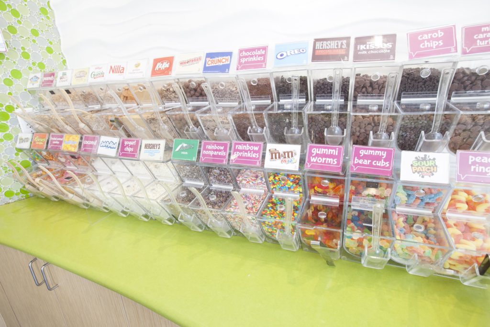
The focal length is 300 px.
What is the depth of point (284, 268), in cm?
85.9
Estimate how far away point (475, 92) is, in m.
0.703
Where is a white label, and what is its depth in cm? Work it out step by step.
Location: (425, 167)
Opposite edges: (401, 165), (449, 169)
Size in pixels = sqrt((449 - 401)**2 + (169 - 165)**2) = 48 px
Physical size ~ 11.1 cm
Depth = focal length * physical size / size in pixels = 300 * 11.1 / 48 = 69.4 cm
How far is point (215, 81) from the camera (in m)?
0.925
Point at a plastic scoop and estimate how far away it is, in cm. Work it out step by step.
Location: (440, 104)
Opposite edges: (428, 151), (449, 68)
Size in pixels = sqrt((449 - 428)**2 + (151 - 68)**2) = 86 px
Physical size ~ 20.8 cm
Depth = focal length * physical size / size in pixels = 300 * 20.8 / 86 = 72.6 cm
